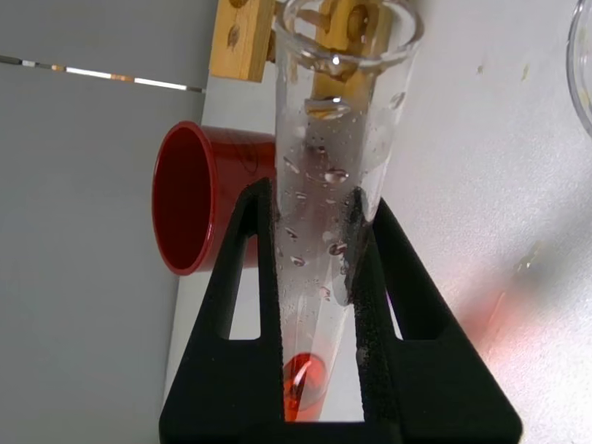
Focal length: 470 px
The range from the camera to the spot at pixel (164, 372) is 0.501 metres.
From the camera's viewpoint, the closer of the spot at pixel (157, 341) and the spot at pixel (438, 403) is the spot at pixel (438, 403).
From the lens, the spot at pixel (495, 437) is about 0.067 metres away.
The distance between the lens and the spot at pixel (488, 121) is 0.206 metres.
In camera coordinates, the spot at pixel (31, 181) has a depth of 0.368 metres.
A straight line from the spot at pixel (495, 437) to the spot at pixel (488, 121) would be 0.166 metres long.
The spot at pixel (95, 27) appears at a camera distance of 0.358 metres.
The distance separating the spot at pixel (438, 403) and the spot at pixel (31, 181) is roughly 0.384 metres.
